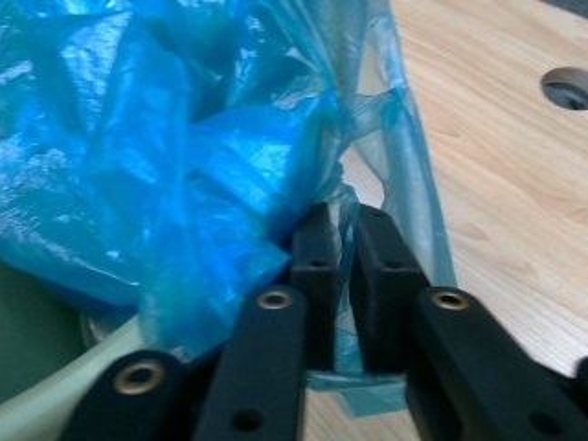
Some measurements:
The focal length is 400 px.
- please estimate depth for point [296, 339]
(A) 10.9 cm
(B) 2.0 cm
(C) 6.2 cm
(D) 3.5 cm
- (C) 6.2 cm
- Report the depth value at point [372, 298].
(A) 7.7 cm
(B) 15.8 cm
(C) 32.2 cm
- (A) 7.7 cm
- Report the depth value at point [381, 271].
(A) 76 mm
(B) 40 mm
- (A) 76 mm
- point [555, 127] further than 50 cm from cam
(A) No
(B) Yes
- (A) No
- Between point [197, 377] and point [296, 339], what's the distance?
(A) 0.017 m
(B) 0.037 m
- (A) 0.017 m
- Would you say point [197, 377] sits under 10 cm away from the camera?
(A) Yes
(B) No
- (A) Yes
